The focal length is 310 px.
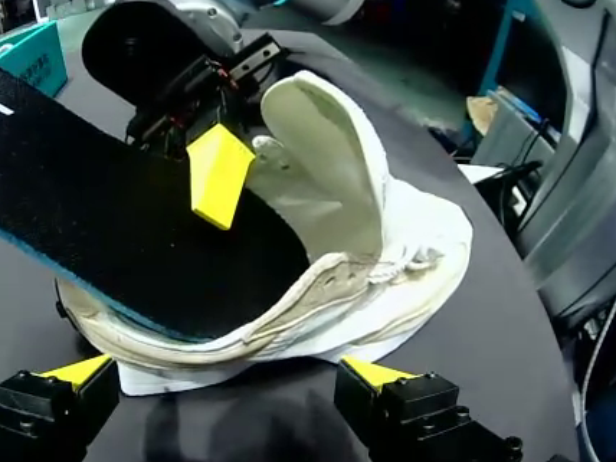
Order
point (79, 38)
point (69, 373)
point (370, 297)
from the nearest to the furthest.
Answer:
point (69, 373) < point (370, 297) < point (79, 38)

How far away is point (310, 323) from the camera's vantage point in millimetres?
138

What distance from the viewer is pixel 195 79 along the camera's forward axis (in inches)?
6.01

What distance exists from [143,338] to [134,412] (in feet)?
0.29

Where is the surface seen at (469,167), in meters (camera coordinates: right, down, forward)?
(0.537, -0.208, 0.881)

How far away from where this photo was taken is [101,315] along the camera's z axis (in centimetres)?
9.9

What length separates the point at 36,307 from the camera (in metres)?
0.16

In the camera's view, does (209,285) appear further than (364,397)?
Yes

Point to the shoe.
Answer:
(353,223)

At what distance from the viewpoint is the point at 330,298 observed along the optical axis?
13.6cm

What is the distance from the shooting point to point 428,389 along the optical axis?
0.225 feet

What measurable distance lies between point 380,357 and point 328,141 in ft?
0.49

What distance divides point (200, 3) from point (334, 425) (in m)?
0.35

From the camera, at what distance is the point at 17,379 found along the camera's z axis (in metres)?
0.04

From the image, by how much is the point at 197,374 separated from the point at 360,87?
53.6cm

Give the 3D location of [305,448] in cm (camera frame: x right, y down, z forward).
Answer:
(0.6, 13.4, 15.5)

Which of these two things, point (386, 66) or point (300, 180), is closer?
point (300, 180)

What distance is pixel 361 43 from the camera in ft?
12.19
